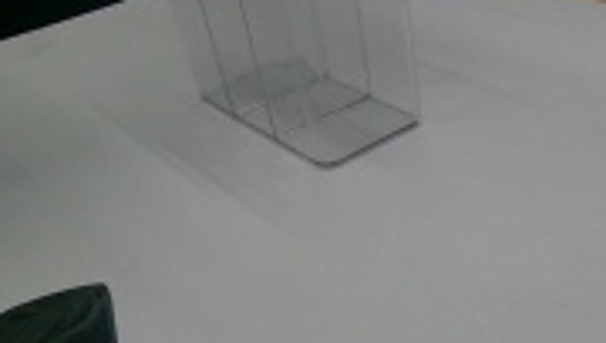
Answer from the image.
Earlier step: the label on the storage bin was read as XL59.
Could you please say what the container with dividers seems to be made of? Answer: Clear plastic, possibly acrylic.
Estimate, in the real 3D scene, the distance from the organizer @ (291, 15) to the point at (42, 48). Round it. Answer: 11 in
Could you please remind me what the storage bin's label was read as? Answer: XL59
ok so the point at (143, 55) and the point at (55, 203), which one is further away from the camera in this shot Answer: The point at (143, 55)
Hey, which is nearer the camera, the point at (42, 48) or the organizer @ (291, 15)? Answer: The organizer @ (291, 15)
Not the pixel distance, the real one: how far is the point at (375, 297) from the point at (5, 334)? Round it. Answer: 7 in
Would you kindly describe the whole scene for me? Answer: A transparent container with inner dividers stands on a plain, whitish surface near the top of the view. A dark green, rounded object is partly visible in the lower left corner, and there is a black area in the upper left corner.
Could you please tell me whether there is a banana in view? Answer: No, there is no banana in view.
